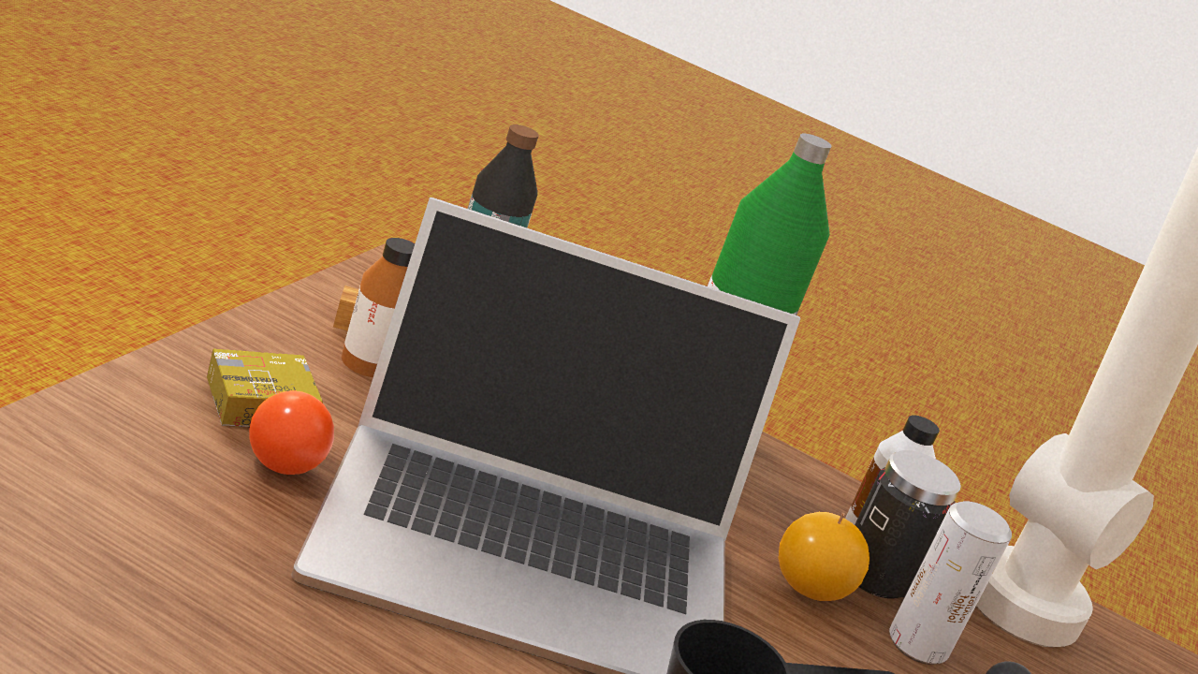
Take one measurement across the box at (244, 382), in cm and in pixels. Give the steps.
Actual span ≈ 8.8 cm
Endpoints: (211, 393), (307, 364)
Span in the image = √((307 − 211)² + (393 − 364)²) = 100 px
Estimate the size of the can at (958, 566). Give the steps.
Actual span ≈ 14.0 cm
Endpoints: (912, 658), (988, 507)
Span in the image = √((988 − 912)² + (658 − 507)²) = 169 px
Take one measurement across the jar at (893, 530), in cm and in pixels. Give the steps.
Actual span ≈ 12.8 cm
Endpoints: (863, 589), (932, 458)
Span in the image = √((932 − 863)² + (589 − 458)²) = 148 px
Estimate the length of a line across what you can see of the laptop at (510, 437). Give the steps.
Actual span ≈ 32.8 cm
Endpoints: (368, 391), (734, 510)
Span in the image = √((734 − 368)² + (510 − 391)²) = 385 px
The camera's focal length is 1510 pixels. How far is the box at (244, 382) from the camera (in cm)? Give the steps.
Distance from the camera = focal length × actual span / span in the image = 1510 × 8.8 / 100 = 132.9 cm
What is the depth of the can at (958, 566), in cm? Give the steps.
Distance from the camera = focal length × actual span / span in the image = 1510 × 14.0 / 169 = 125.1 cm
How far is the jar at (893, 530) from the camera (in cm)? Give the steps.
Distance from the camera = focal length × actual span / span in the image = 1510 × 12.8 / 148 = 130.6 cm
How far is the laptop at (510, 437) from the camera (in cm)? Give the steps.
Distance from the camera = focal length × actual span / span in the image = 1510 × 32.8 / 385 = 128.6 cm
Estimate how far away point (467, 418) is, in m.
1.278
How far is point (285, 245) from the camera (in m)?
3.517
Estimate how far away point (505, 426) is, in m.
1.280
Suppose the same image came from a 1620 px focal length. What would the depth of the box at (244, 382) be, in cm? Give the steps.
Distance from the camera = focal length × actual span / span in the image = 1620 × 8.8 / 100 = 142.6 cm
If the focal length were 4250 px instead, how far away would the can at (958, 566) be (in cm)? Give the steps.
Distance from the camera = focal length × actual span / span in the image = 4250 × 14.0 / 169 = 352.1 cm
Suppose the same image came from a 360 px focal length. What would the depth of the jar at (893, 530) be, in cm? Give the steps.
Distance from the camera = focal length × actual span / span in the image = 360 × 12.8 / 148 = 31.1 cm
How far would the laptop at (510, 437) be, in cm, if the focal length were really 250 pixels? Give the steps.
Distance from the camera = focal length × actual span / span in the image = 250 × 32.8 / 385 = 21.3 cm
